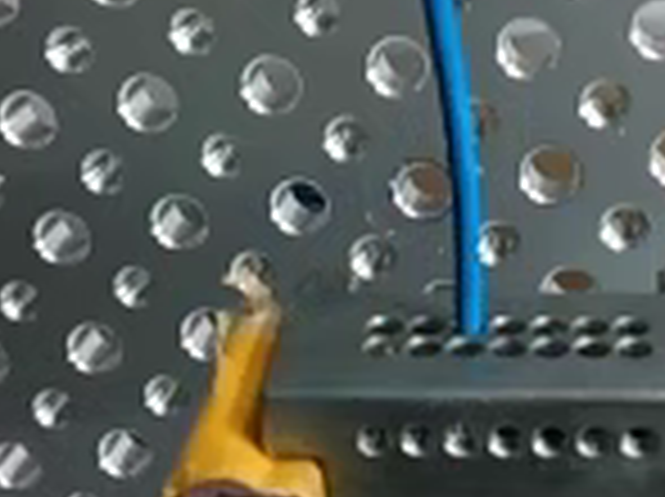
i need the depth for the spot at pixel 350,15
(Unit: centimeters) 20.2 centimeters.
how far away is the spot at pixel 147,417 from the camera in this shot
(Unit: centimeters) 23.7 centimeters.
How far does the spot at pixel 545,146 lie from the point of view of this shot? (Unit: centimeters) 20.4 centimeters.
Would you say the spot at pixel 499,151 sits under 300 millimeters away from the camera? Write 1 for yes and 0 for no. 1
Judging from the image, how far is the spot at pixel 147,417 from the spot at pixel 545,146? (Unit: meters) 0.084 meters.
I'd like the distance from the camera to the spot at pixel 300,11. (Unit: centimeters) 20.5 centimeters.
